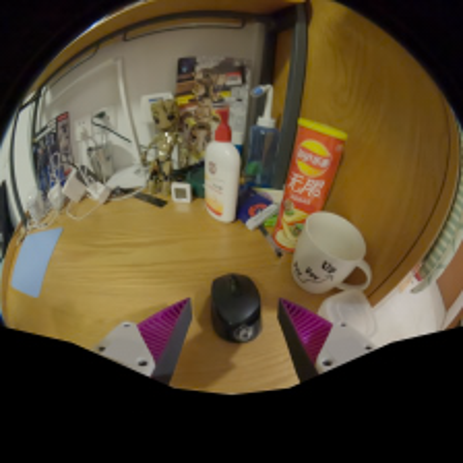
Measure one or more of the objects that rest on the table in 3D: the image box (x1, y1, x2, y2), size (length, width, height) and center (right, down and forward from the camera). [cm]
- black computer mouse: [211, 273, 260, 343]; [8.8, 5.5, 3.5]; [0.4, 9.6, 20.7] cm

